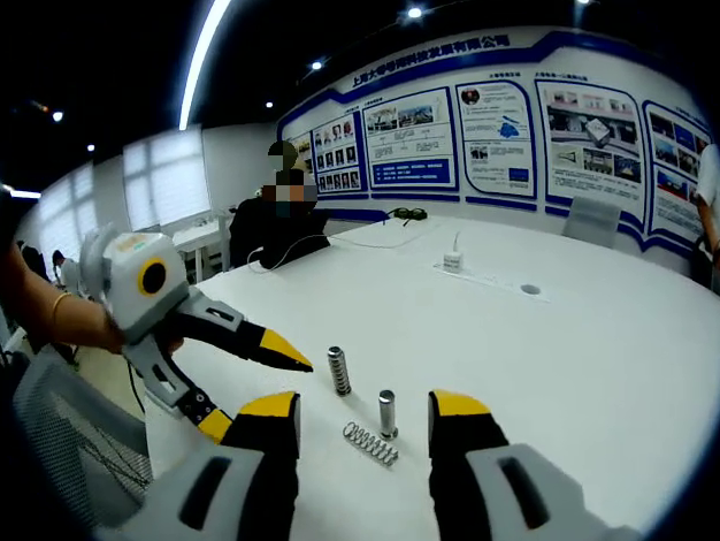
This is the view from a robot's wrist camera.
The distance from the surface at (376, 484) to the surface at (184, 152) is 16.3 ft.
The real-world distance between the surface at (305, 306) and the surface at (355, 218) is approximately 10.1 ft.
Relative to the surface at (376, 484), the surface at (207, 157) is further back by 10.9 ft.
